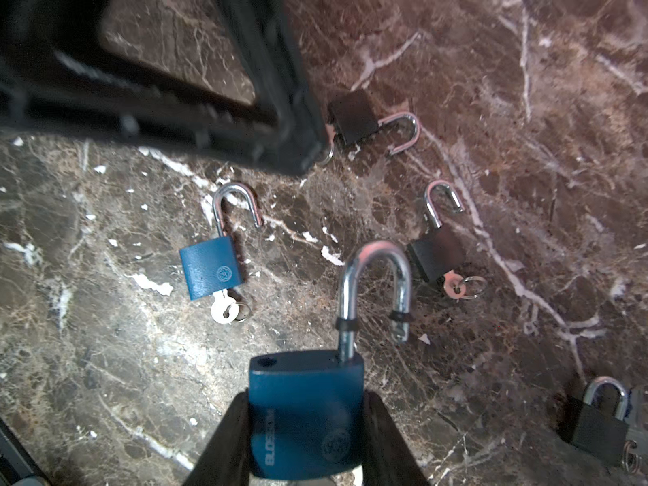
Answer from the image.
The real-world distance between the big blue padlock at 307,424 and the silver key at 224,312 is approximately 0.124 meters.
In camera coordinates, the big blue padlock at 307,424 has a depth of 0.081 meters.
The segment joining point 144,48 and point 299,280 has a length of 0.214 meters.
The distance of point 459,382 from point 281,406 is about 0.167 meters.
